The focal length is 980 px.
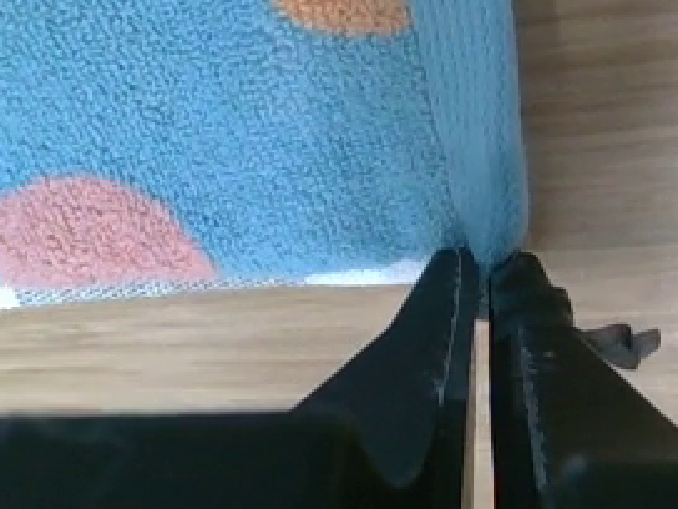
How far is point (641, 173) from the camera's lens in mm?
135

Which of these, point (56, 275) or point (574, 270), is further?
point (56, 275)

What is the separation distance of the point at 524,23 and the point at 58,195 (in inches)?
3.24

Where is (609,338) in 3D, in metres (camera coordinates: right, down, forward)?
(0.044, 0.014, 0.156)

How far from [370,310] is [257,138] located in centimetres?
4.0

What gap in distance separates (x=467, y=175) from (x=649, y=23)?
0.107 ft

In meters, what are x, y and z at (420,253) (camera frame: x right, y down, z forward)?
(0.013, 0.000, 0.151)

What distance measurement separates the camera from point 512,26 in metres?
0.121

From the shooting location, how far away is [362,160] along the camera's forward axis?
0.466 feet

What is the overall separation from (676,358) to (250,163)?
0.247 ft

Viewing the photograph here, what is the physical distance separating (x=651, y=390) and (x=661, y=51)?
0.066 metres

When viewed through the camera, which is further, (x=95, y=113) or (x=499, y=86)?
(x=95, y=113)

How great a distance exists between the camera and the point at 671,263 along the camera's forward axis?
14.4 centimetres

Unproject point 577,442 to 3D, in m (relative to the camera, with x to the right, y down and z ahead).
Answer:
(0.019, 0.015, 0.079)

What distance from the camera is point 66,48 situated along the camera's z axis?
14.4 cm

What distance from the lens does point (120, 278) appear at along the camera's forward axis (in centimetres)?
17.6

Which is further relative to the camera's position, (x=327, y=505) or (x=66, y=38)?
(x=66, y=38)

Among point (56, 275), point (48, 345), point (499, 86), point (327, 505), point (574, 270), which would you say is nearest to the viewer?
point (327, 505)

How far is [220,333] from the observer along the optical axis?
0.187 metres

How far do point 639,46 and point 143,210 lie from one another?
8.3cm

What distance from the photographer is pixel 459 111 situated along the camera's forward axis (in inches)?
5.07

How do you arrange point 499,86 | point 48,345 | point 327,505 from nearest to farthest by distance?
point 327,505
point 499,86
point 48,345

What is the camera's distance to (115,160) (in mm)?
157
